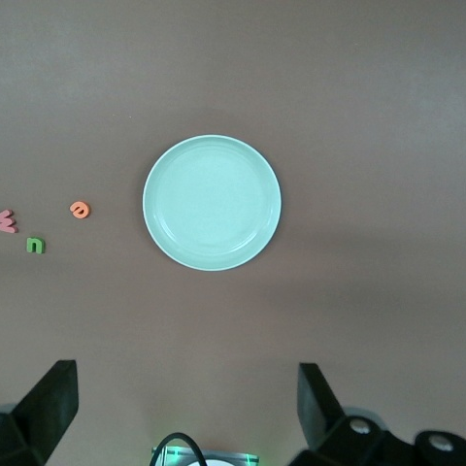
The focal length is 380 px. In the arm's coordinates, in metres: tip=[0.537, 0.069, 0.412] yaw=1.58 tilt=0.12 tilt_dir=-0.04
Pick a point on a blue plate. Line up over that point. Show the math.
Blue plate: pixel (212, 191)
Where the gripper would land: (207, 210)
Offset right in the image ≈ 0.007 m
Offset up in the image ≈ 0.028 m
Image right, in the arm's axes = (cos(yaw), sin(yaw)) = (cos(1.58), sin(1.58)) = (-0.009, 1.000)
Image up, in the arm's axes = (-sin(yaw), cos(yaw)) = (-1.000, -0.009)
Move = offset right × image right + offset up × image up = 0.007 × (-0.009, 1.000) + 0.028 × (-1.000, -0.009) = (-0.028, 0.007) m
Target = tip + move = (0.537, 0.069) + (-0.028, 0.007) = (0.509, 0.076) m
Length of the move = √((-0.028)² + 0.007²) = 0.029 m
Already lined up (within 0.02 m)? 0.029 ≥ 0.02, so no
